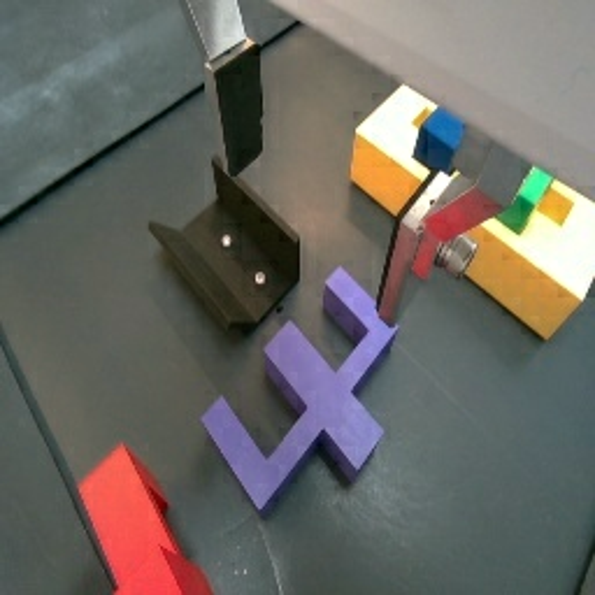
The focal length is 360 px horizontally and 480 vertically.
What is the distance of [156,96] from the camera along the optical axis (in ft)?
1.507

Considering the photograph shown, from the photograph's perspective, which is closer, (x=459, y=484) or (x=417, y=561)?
(x=417, y=561)

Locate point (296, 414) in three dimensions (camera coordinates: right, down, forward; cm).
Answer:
(0.5, 7.4, 30.3)

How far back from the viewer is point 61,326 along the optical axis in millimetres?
340

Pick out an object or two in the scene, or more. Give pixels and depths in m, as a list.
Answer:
- fixture (233,261): 0.364 m

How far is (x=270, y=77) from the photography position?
50.9 centimetres

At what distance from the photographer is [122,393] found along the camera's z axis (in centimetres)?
31.1

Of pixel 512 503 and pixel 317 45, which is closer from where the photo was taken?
pixel 512 503

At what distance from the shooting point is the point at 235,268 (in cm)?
36.0

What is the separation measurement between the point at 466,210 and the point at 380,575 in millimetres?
227

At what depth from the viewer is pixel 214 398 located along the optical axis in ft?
1.016

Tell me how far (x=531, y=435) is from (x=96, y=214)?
45.2cm

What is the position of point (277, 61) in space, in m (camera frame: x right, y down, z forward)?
(-0.019, -0.258, 0.526)

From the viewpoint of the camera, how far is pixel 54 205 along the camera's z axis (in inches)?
15.96

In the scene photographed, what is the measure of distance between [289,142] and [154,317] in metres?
0.229

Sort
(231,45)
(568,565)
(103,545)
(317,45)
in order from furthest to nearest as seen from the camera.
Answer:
(317,45), (568,565), (103,545), (231,45)

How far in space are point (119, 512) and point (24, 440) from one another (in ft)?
0.422

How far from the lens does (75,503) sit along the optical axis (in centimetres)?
27.4
